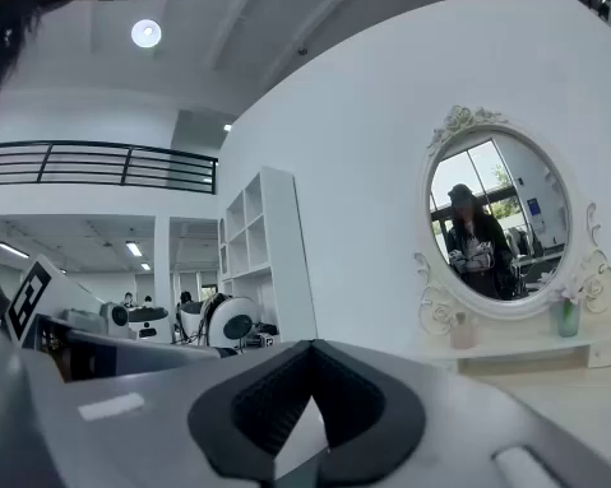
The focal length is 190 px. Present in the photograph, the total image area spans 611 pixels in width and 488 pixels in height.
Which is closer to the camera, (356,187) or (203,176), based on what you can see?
(356,187)

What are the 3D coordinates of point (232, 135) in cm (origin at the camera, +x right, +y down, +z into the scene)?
(-112.0, -165.8, 264.4)

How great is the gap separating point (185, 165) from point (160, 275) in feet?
6.870

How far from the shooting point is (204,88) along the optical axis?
3.141m

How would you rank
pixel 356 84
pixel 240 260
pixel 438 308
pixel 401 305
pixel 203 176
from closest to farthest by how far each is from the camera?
pixel 438 308 → pixel 401 305 → pixel 356 84 → pixel 240 260 → pixel 203 176

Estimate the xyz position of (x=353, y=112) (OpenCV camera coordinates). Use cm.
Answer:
(25.0, -69.3, 88.3)

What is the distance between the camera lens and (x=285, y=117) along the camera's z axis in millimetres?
1440

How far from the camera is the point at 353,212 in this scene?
0.905 m

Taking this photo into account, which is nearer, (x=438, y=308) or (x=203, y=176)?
(x=438, y=308)

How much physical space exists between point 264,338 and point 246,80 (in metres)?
4.639

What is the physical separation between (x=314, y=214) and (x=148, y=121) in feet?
15.523

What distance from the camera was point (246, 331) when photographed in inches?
42.36

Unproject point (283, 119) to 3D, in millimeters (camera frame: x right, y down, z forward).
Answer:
(-188, -1052, 1458)

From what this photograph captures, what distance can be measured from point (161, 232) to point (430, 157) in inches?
124.37

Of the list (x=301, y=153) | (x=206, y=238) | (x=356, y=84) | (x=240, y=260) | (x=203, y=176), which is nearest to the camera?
(x=356, y=84)

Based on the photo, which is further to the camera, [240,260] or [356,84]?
[240,260]

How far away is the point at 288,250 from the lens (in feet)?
3.729

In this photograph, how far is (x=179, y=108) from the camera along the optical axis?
131.56 inches

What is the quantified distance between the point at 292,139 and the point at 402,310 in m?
1.321

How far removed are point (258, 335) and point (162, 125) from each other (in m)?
4.815

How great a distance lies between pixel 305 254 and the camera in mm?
1200

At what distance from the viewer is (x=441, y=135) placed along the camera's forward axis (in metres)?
0.518

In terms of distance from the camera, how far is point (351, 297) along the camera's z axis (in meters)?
0.913
